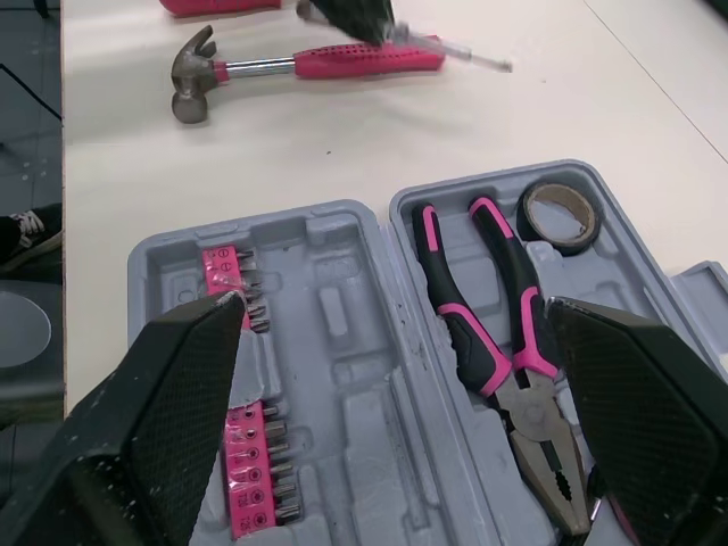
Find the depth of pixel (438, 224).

22 cm

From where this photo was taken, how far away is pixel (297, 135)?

27 cm

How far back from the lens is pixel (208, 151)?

26 cm

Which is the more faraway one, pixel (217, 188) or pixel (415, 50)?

Pixel (415, 50)

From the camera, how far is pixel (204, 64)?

27 cm

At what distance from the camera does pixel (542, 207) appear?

24 cm

